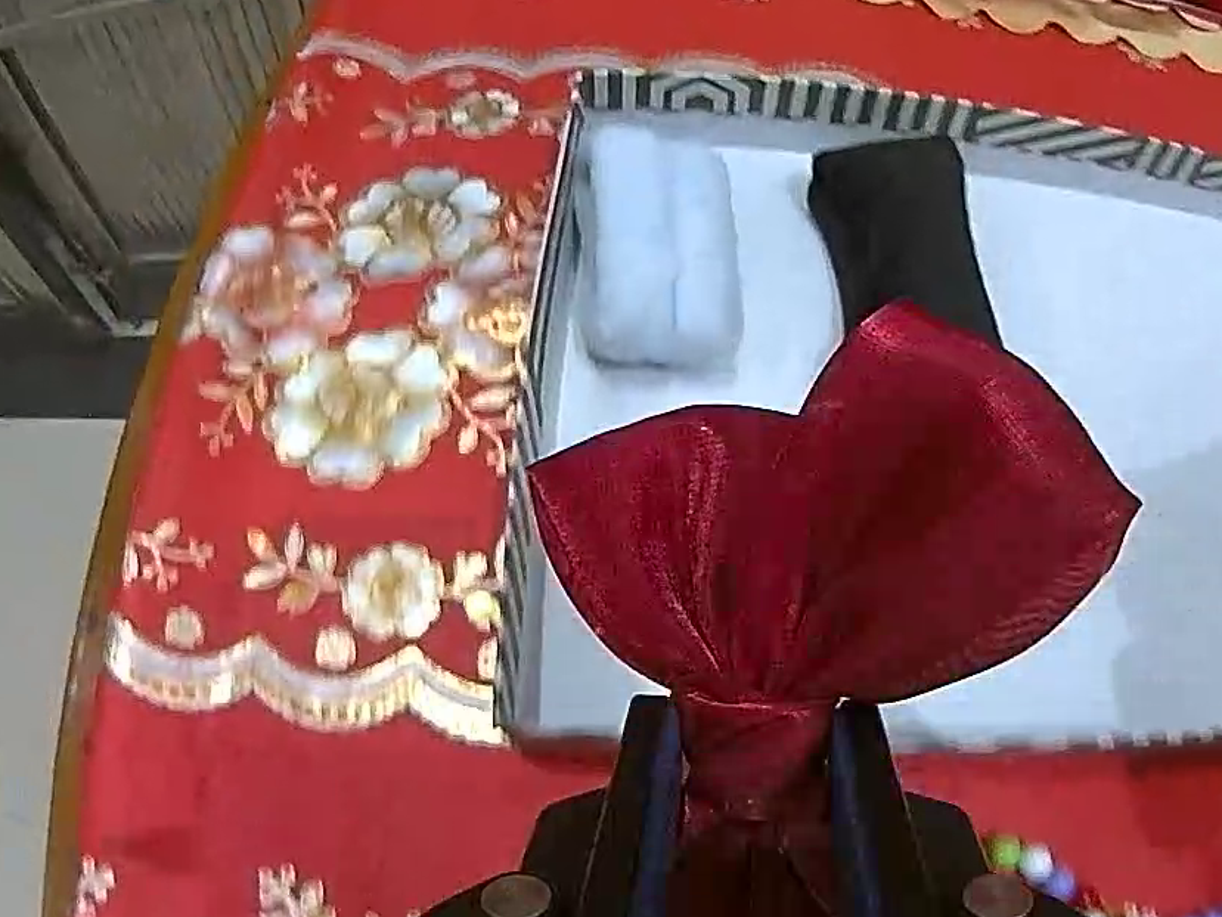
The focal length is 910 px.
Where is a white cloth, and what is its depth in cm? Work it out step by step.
Position in the image: (657, 225)
Edge pixels: (581, 247), (735, 241)
Span in the image = √((735 − 581)² + (247 − 241)²) = 154 px
True span ≈ 4.8 cm
Depth = focal length × true span / span in the image = 910 × 4.8 / 154 = 28.4 cm
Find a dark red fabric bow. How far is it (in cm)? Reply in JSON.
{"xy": [895, 538], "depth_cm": 11.4}
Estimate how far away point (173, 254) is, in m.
1.07
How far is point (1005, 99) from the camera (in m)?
0.36
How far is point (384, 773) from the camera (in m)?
0.23
